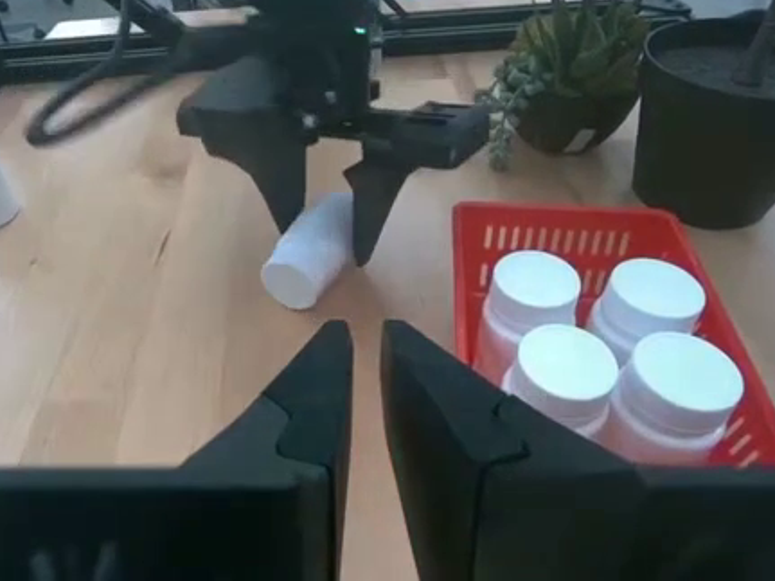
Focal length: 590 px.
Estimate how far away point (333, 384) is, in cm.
7.8
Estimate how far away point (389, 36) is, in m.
0.601
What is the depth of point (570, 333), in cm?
22.3
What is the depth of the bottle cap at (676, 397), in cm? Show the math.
Actual size: about 3.8 cm
Edge pixels: (661, 431), (702, 339)
Size in the image = sqrt((702 - 661)^2 + (431 - 339)^2) = 101 px
Distance from the camera = focal length * actual size / size in the image = 590 * 3.8 / 101 = 22.2 cm
